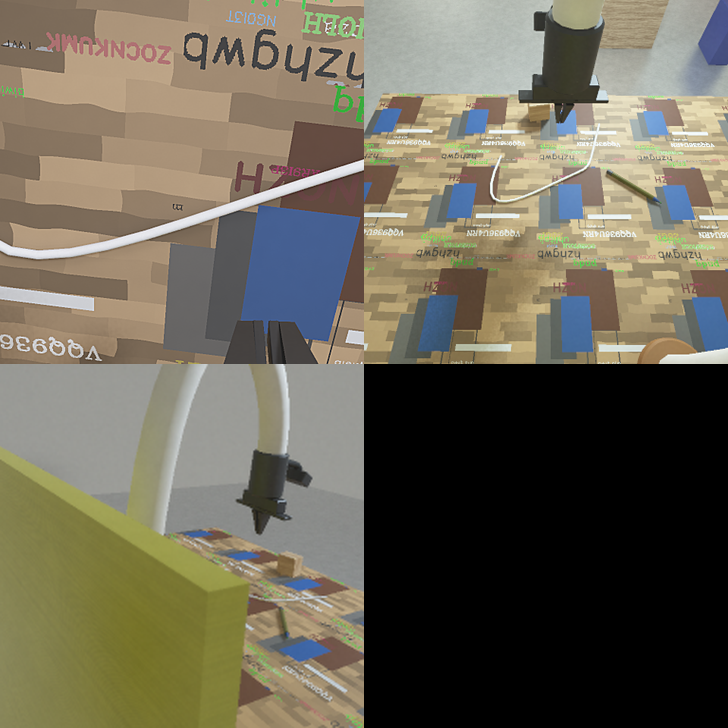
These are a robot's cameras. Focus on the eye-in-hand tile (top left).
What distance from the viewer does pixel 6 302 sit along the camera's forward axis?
290 millimetres

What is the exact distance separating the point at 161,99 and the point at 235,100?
0.092 ft

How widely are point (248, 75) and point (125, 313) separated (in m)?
0.132

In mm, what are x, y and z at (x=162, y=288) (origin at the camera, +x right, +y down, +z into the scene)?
(-9, 49, 274)

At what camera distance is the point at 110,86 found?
8.96 inches

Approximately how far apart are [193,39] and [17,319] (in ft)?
0.543

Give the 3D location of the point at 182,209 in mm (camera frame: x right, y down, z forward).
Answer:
(0, 12, 251)

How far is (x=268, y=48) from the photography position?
21.2cm

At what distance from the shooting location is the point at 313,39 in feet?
0.685

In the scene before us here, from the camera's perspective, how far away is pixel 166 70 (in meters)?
0.222

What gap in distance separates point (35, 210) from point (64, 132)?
0.042m

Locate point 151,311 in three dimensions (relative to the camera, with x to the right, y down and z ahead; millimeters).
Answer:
(-14, 61, 281)

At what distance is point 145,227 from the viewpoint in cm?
25.8

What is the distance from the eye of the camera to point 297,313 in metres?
0.271

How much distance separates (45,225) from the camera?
0.866 ft

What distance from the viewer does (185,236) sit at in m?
0.258
